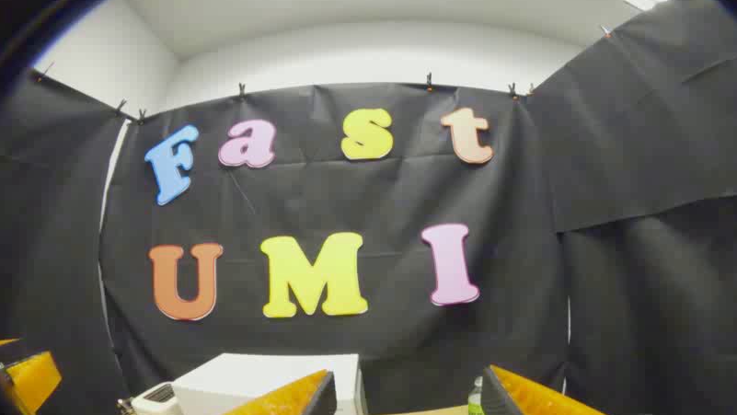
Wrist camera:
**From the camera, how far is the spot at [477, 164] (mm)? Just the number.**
1052

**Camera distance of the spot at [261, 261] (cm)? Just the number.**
93.5

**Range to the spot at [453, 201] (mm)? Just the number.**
1006

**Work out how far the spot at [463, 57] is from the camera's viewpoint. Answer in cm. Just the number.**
134.5

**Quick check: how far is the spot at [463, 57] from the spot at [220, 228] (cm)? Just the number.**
146.7

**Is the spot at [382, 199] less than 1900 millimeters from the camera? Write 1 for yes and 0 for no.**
1

